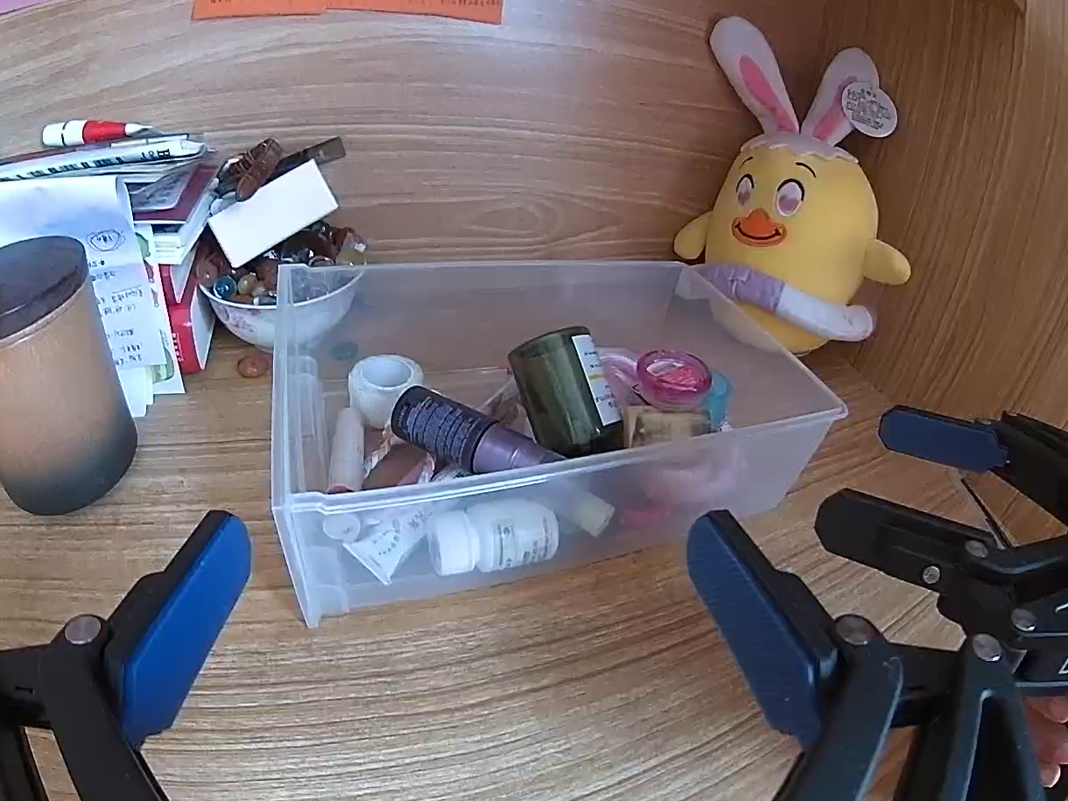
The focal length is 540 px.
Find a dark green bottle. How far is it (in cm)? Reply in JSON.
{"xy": [559, 377], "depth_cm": 23.3}
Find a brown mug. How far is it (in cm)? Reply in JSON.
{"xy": [15, 330], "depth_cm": 15.2}
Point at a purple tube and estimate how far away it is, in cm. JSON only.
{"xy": [438, 425], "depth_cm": 22.7}
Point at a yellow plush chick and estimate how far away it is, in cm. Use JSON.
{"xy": [788, 242], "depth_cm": 33.3}
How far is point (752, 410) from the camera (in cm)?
28.4
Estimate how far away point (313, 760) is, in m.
0.144
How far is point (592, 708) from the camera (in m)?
0.171
